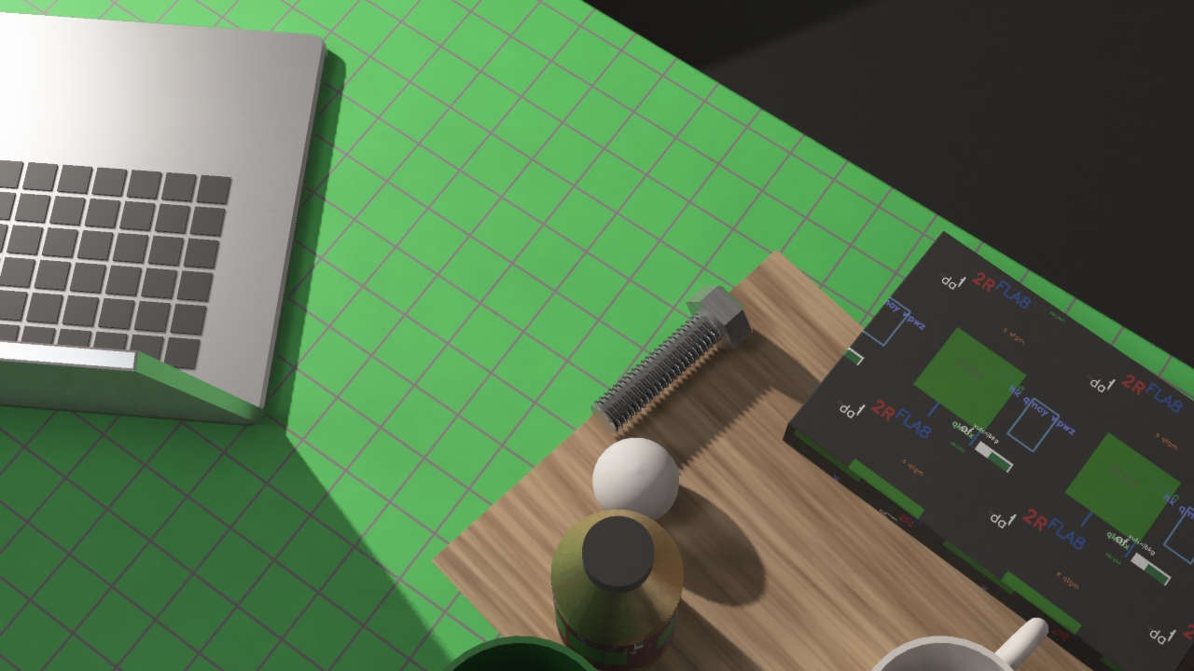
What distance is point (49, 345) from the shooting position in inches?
24.05

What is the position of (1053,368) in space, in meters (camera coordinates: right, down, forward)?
(0.229, 0.017, 0.803)

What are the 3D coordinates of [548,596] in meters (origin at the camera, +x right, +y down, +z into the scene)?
(-0.024, 0.129, 0.789)

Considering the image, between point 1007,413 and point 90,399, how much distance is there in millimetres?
444

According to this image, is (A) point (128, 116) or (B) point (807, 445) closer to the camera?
(B) point (807, 445)

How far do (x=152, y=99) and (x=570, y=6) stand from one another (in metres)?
0.240

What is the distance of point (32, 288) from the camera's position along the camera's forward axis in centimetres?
84.0

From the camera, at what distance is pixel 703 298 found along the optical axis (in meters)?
0.815

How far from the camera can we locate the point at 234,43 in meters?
0.896

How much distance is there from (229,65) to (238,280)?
0.132 metres

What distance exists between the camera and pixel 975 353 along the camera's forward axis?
80.6 centimetres

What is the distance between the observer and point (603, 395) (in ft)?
2.663

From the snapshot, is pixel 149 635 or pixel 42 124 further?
pixel 42 124

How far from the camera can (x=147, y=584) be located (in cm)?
79.3

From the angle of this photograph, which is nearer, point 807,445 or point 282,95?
point 807,445

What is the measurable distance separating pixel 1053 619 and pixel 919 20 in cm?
117.3

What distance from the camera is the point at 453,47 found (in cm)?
90.9
